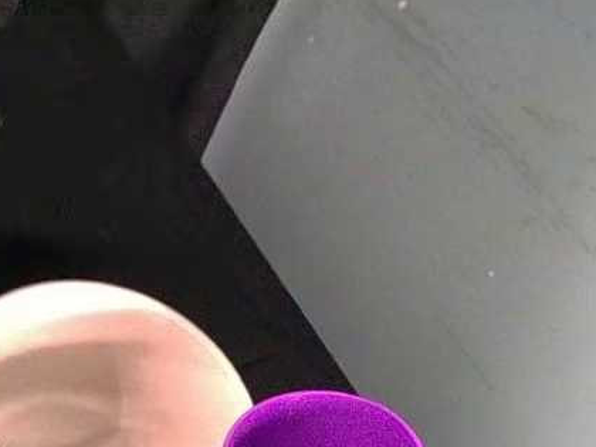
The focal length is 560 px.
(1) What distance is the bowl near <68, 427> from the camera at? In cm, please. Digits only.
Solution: 26.1
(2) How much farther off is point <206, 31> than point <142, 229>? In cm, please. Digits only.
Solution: 37.3
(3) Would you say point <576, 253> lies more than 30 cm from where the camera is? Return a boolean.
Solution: True
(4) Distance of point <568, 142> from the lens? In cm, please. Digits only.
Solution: 61.1
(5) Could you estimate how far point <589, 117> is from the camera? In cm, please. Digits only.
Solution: 59.9
